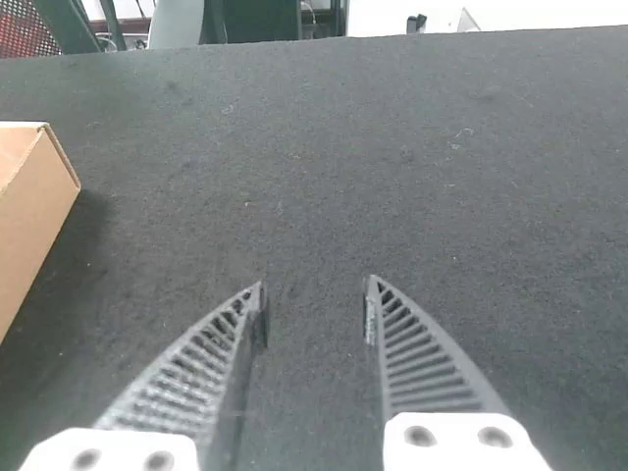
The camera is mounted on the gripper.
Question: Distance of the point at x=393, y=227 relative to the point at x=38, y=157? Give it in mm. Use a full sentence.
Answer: The point at x=38, y=157 and the point at x=393, y=227 are 206 mm apart.

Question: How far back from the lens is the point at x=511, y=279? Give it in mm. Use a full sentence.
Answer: Seen from the camera, the point at x=511, y=279 lies at a depth of 236 mm.

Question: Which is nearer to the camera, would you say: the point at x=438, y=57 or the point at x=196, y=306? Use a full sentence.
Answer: When the point at x=438, y=57 and the point at x=196, y=306 are compared by distance to the camera, the closer is the point at x=196, y=306.

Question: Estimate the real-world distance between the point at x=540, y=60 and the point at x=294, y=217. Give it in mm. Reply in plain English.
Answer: Straight-line distance, the point at x=540, y=60 to the point at x=294, y=217: 283 mm.

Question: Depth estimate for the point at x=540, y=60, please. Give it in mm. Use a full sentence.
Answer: The estimated depth of the point at x=540, y=60 from the camera is 392 mm.

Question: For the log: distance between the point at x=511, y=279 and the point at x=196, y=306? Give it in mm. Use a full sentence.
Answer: The real-world distance between the point at x=511, y=279 and the point at x=196, y=306 is approximately 166 mm.

